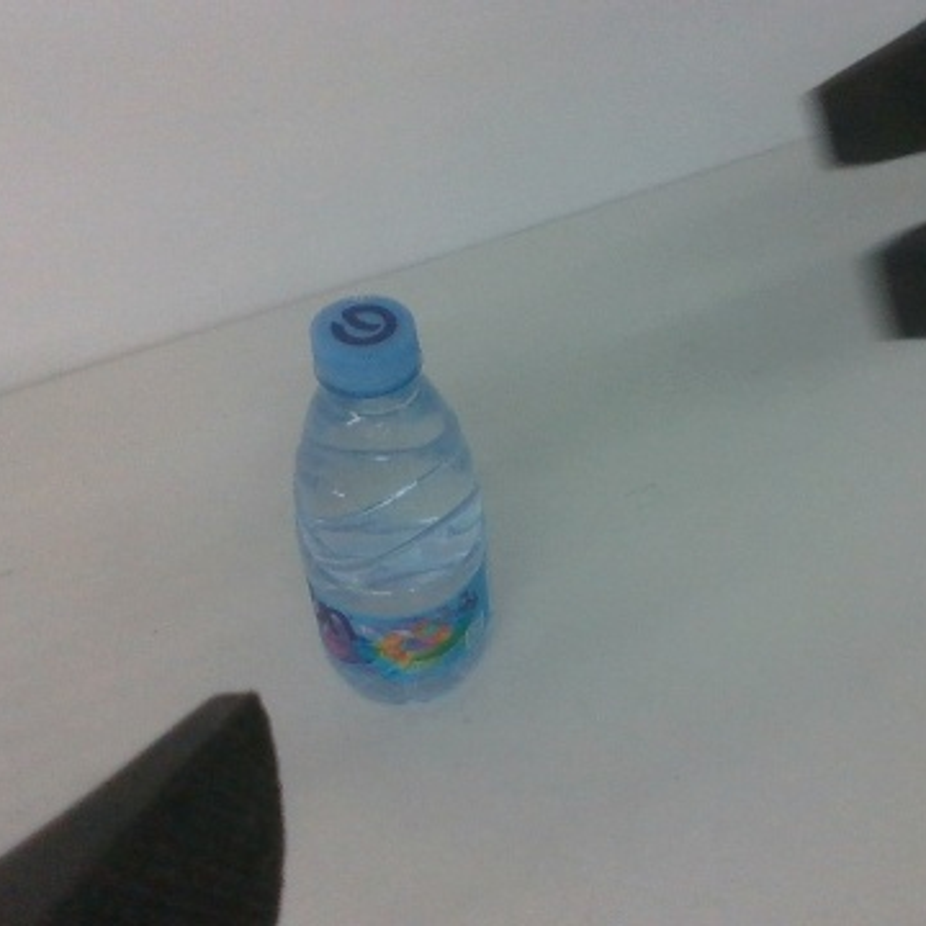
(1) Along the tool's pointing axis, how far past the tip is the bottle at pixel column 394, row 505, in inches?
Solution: Approx. 9.8 in.
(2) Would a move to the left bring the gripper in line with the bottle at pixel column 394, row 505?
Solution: yes
